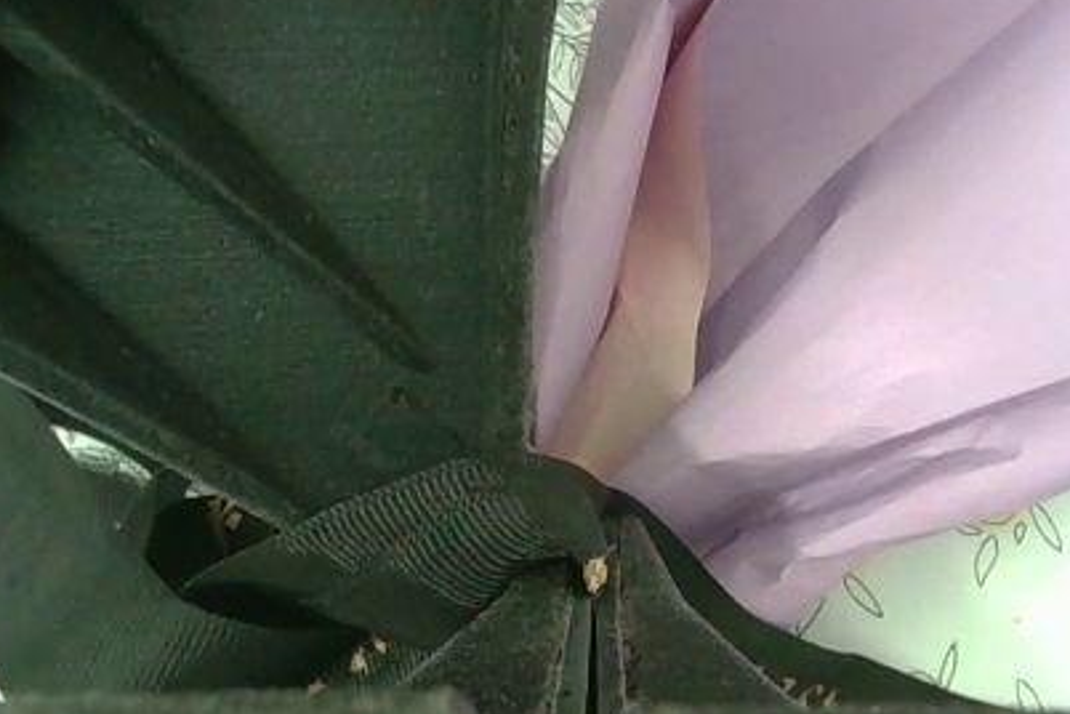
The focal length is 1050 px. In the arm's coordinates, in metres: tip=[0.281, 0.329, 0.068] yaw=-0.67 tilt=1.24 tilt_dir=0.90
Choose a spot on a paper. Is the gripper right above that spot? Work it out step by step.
Paper: at (1036, 169)
Going straight down, the gripper lands at: (600, 538)
Offset right in the image ≈ 0.059 m
Offset up in the image ≈ 0.045 m
Image right, in the arm's axes = (cos(yaw), sin(yaw)) = (cos(-0.67), sin(-0.67)) = (0.784, -0.621)
Image up, in the arm's axes = (-sin(yaw), cos(yaw)) = (0.621, 0.784)
Move = offset right × image right + offset up × image up = 0.059 × (0.784, -0.621) + 0.045 × (0.621, 0.784) = (0.074, -0.001) m
Goal = tip + move = (0.281, 0.329) + (0.074, -0.001) = (0.355, 0.328) m
Distance to move = √(0.074² + (-0.001)²) = 0.074 m
Lined up (within 0.02 m)? 0.074 ≥ 0.02, so no
